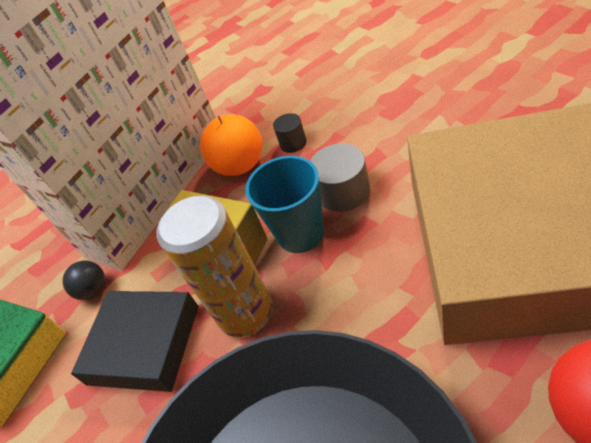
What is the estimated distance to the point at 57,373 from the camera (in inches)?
18.83

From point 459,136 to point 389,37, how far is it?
0.30 meters

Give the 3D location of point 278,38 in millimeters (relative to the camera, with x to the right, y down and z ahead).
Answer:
(-26, -271, 768)

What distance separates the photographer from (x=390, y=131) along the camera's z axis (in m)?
0.58

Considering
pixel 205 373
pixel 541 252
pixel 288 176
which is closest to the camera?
pixel 541 252

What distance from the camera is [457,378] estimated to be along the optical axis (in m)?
0.39

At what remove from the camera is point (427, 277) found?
45.1cm

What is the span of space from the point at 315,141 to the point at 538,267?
0.31 meters

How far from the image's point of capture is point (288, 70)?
27.81 inches

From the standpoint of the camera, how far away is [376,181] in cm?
53.7

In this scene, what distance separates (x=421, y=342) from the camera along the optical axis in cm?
41.4

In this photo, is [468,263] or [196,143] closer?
[468,263]

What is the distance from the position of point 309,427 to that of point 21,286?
362 millimetres

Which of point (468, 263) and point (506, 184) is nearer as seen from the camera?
point (468, 263)

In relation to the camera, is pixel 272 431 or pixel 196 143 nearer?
pixel 272 431

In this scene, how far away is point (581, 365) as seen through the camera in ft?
1.04

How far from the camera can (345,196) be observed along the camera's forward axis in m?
0.50

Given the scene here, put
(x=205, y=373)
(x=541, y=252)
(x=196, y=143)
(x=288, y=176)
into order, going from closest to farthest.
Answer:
(x=541, y=252) → (x=205, y=373) → (x=288, y=176) → (x=196, y=143)

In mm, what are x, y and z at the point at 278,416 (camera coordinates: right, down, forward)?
(-13, 149, 399)

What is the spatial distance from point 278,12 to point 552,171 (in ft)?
1.80

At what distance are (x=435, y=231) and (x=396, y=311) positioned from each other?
0.08 meters

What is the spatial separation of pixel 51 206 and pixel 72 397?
17.3 centimetres

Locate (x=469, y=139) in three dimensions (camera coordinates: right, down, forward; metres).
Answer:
(0.152, -0.072, 0.456)
